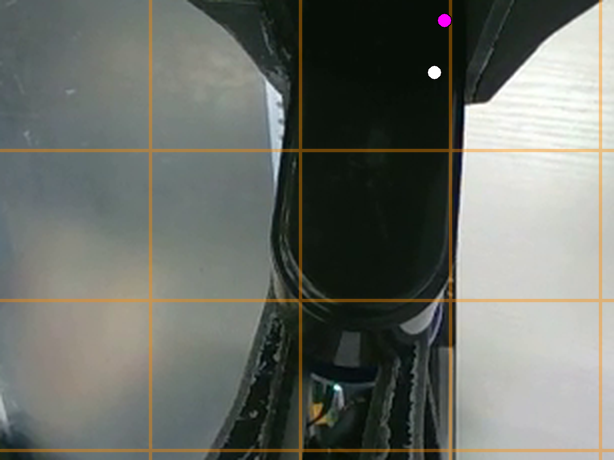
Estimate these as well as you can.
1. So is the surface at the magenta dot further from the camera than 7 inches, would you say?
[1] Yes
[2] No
[2] No
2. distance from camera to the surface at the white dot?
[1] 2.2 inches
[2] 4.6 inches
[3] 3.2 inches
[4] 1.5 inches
[2] 4.6 inches
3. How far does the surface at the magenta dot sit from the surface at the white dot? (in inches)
0.4 inches
